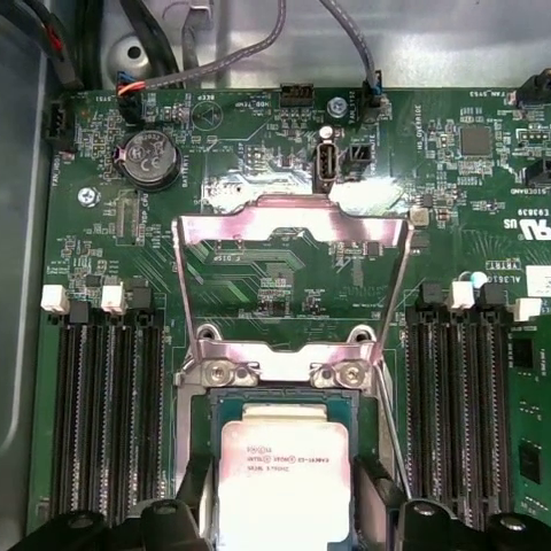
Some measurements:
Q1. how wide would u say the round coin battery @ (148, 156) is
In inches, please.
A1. 0.9in

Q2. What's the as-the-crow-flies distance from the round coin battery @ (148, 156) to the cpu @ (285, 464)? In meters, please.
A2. 0.120m

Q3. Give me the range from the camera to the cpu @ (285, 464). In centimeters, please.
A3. 15.0cm

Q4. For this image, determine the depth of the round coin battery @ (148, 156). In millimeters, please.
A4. 169mm

